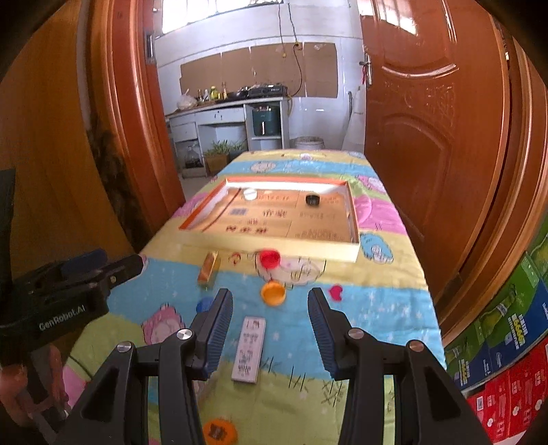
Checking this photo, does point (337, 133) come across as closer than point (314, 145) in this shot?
No

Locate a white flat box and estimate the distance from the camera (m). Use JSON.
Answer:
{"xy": [249, 348], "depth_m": 0.199}

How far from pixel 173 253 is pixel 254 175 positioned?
354 millimetres

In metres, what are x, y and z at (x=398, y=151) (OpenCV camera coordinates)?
(0.544, -0.377, 0.734)

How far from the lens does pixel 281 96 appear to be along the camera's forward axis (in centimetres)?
146.5

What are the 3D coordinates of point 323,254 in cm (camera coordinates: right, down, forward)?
(7.5, 2.3, 30.1)

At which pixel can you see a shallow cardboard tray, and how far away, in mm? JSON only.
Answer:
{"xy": [274, 246], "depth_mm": 312}

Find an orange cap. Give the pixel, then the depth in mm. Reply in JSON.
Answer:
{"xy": [273, 293], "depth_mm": 258}

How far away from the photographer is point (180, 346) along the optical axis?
0.067 meters

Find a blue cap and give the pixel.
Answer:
(204, 303)

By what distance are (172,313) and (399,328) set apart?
11.46 inches

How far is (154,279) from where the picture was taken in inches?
11.62

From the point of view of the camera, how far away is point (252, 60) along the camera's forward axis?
1.632 m

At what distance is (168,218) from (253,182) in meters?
0.225

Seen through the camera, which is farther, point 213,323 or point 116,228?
point 116,228

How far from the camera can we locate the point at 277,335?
0.721 ft

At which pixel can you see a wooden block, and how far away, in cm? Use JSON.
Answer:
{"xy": [209, 269], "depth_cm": 28.7}

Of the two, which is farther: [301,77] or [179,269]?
[301,77]

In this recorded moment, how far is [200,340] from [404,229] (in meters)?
0.397

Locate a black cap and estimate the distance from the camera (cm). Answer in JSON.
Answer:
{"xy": [312, 199], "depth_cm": 42.3}

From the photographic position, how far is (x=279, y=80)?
174.1 centimetres

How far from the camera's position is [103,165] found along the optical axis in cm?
26.6

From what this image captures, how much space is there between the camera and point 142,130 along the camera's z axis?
0.326 meters
